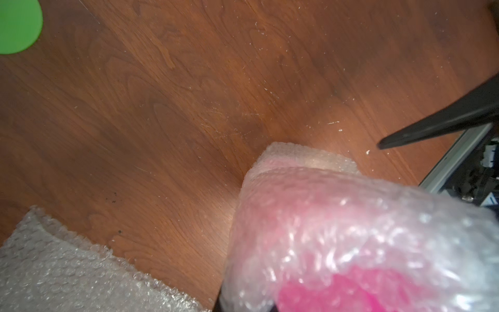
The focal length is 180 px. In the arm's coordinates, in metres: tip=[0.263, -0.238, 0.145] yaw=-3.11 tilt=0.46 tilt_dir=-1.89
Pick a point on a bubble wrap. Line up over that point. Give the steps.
Bubble wrap: pixel (59, 273)
Spot straight below the gripper: (229, 198)
Gap right in the picture ≈ -0.187 m
Gap up in the picture ≈ -0.069 m
Picture right, in the arm's axes = (cos(yaw), sin(yaw)) = (cos(-3.11), sin(-3.11)) = (-1.000, -0.032)
Picture up, in the arm's axes = (-sin(yaw), cos(yaw)) = (0.032, -1.000)
Move = gap right × picture right + gap up × picture up = -0.187 × (-1.000, -0.032) + (-0.069) × (0.032, -1.000) = (0.185, 0.075) m
Target = tip + move = (0.263, -0.238) + (0.185, 0.075) = (0.448, -0.163) m
Length of the move = √(0.185² + 0.075²) = 0.200 m
Lined up to begin with (within 0.02 m)? 0.200 ≥ 0.02, so no
